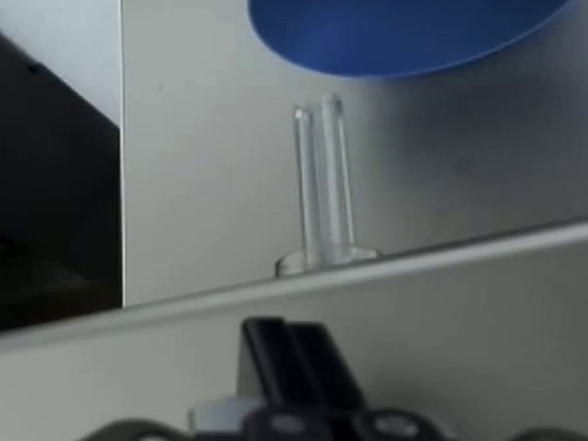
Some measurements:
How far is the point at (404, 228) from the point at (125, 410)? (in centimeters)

About 12.0 cm.

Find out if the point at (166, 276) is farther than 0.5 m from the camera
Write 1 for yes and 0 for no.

0

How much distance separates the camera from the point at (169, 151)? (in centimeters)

About 33.9 cm.

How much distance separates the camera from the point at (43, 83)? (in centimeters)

About 57.5 cm.

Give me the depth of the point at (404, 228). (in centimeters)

About 29.8 cm.

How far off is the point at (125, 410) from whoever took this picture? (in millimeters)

About 208 mm.

